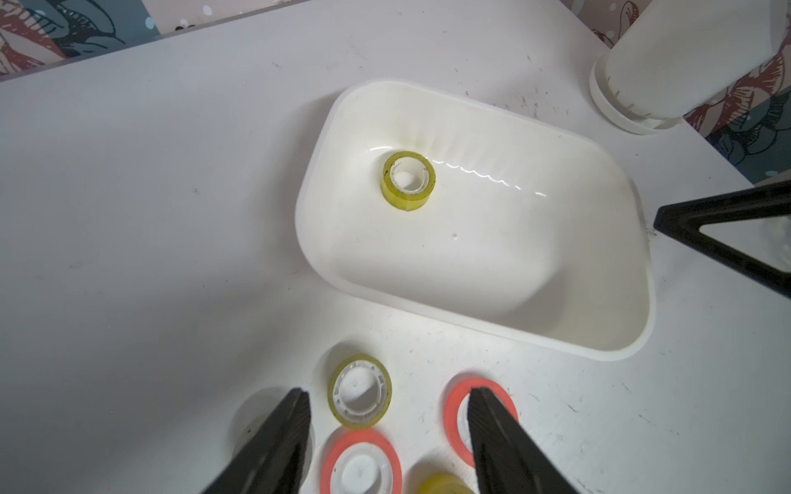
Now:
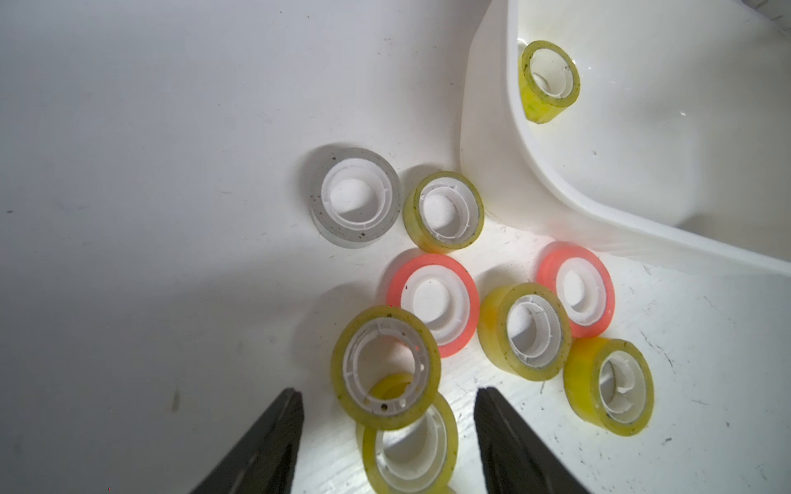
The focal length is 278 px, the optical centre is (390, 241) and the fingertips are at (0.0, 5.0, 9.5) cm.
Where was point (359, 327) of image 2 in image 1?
out of view
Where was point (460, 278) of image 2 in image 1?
[384, 452]
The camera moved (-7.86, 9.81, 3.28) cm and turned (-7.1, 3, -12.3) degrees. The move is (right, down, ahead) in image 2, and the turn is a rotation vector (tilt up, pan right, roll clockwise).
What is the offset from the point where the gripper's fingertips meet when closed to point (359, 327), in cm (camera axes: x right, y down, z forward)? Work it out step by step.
In image 1: out of view, so can't triangulate
Depth ~ 12.7 cm
Right of the camera ~ -1.4 cm
Down from the camera ~ 3.7 cm
Offset = (right, down, depth) - fingertips = (-1.4, 3.7, 12.7) - (0.0, 5.0, 9.5) = (-1.4, -1.3, 3.2) cm
Between the fingers? no
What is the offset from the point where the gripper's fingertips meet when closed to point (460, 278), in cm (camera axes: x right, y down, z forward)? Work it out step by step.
In image 1: (384, 452)
Lens distortion: small, but non-square pixels can throw off triangulation
Depth ~ 15.5 cm
Right of the camera ~ 3.9 cm
Down from the camera ~ 1.9 cm
Offset = (right, down, depth) - fingertips = (3.9, 1.9, 15.5) - (0.0, 5.0, 9.5) = (3.9, -3.1, 6.0) cm
Between the fingers? no
